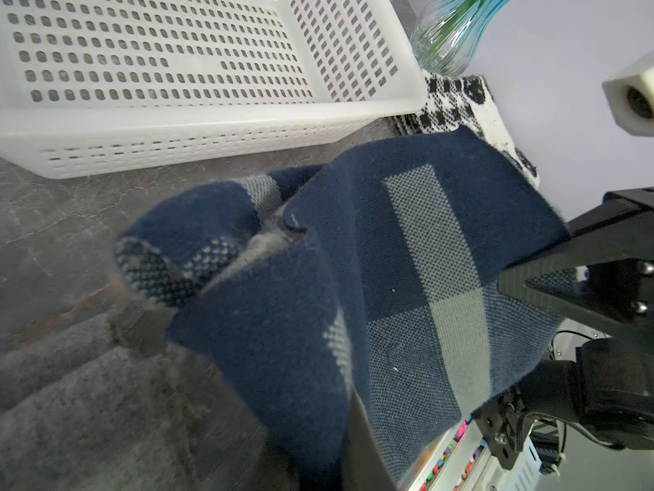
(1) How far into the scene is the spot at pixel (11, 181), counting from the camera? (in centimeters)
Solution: About 17 cm.
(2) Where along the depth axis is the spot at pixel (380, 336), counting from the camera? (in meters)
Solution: About 0.17 m.
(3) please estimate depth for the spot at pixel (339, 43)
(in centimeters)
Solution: About 30 cm.
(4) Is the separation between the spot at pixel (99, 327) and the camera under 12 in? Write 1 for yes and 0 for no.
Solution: 1
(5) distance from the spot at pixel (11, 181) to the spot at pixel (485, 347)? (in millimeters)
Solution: About 325 mm.
